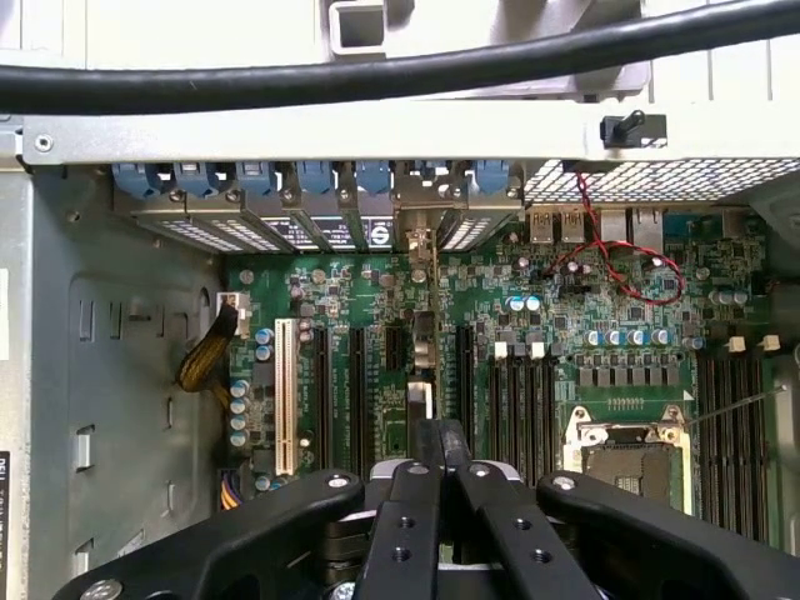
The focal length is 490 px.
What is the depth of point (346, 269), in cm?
28.9
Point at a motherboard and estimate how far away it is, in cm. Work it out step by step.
Location: (509, 338)
Edge pixels: (230, 370), (769, 377)
Size in the image = √((769 - 230)² + (377 - 370)²) = 539 px
True size ≈ 31.8 cm
Depth = focal length × true size / size in the image = 490 × 31.8 / 539 = 28.9 cm
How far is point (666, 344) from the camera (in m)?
0.28
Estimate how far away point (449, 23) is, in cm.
30.7
